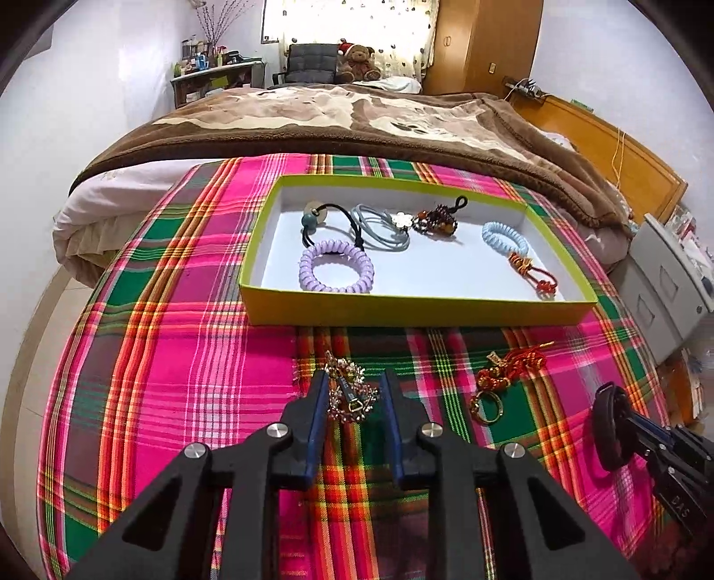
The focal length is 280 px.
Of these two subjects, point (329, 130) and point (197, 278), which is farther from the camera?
point (329, 130)

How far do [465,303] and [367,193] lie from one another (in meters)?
0.153

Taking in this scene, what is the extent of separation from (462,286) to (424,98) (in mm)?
1772

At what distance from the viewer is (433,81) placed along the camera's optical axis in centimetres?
165.3

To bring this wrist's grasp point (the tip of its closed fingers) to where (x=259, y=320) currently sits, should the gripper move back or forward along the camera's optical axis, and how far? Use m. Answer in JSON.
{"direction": "forward", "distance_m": 0.027}

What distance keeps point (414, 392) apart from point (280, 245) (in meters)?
0.150

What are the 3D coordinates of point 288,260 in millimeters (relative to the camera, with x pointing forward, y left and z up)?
(202, 49, 35)

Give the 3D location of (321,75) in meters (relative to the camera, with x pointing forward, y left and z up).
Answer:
(1.639, 0.252, 1.891)

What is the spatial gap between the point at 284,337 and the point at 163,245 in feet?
0.518

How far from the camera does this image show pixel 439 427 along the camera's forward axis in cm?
7.7

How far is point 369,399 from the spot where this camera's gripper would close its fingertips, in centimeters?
1.7

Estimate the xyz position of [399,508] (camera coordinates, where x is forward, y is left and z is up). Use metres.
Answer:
(0.105, -0.022, -0.097)

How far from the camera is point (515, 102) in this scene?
4.202 ft

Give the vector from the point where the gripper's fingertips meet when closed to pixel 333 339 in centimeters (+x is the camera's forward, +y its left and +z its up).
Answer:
(3.3, 1.1, 1.6)

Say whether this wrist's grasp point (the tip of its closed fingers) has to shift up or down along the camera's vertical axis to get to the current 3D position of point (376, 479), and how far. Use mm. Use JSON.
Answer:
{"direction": "down", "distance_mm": 50}

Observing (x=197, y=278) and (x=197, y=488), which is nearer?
(x=197, y=488)

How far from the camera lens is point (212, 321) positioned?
161 millimetres

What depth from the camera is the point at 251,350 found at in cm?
15.2

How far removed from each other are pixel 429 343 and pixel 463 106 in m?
1.724

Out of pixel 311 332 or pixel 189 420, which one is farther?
pixel 311 332

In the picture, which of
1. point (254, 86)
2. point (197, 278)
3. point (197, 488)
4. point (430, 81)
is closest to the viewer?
point (197, 488)

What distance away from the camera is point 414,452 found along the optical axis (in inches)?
2.79

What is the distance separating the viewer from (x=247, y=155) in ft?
1.422

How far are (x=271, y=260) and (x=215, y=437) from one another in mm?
132

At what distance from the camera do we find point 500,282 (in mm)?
211

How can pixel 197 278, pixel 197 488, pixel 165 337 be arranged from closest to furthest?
pixel 197 488
pixel 165 337
pixel 197 278

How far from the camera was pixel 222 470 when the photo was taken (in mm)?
61
